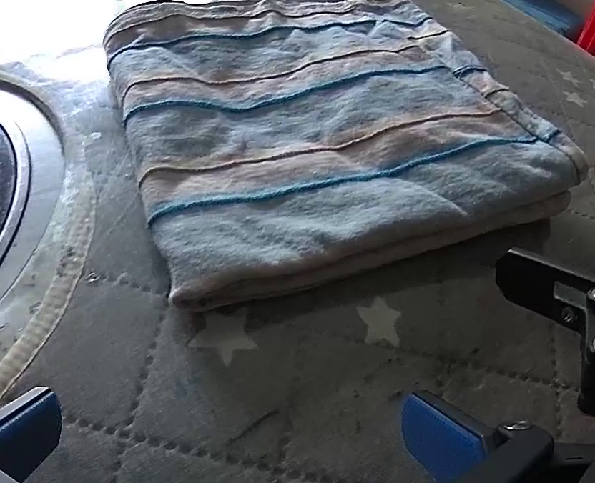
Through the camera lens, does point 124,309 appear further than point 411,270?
No

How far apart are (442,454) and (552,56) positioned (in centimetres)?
41.8

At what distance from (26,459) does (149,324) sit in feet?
0.27

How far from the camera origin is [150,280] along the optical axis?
201 mm

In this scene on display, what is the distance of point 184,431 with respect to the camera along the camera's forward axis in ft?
0.53

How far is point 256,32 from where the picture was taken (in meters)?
0.29

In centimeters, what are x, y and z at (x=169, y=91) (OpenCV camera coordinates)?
(-6.0, -7.2, 24.4)

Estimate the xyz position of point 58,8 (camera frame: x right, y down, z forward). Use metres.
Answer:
(-0.189, -0.194, 0.373)

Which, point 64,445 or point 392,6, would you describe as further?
point 392,6

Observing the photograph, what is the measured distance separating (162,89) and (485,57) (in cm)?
26.3

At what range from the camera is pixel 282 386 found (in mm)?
177

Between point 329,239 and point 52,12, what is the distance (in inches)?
12.74

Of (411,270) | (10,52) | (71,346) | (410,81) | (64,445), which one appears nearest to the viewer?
(64,445)

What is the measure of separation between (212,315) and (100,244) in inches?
2.30

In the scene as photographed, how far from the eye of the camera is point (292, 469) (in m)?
0.16

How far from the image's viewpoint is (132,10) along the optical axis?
0.29 m

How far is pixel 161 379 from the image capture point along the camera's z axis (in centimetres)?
17.3

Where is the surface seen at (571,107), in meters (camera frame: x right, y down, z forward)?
(0.206, -0.100, 0.352)

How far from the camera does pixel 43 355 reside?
17.1cm

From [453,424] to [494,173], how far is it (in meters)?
0.14

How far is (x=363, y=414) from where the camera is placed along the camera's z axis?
17.4cm

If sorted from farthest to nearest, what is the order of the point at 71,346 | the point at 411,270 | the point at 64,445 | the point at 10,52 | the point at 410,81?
the point at 10,52
the point at 410,81
the point at 411,270
the point at 71,346
the point at 64,445

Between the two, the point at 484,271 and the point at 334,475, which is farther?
the point at 484,271
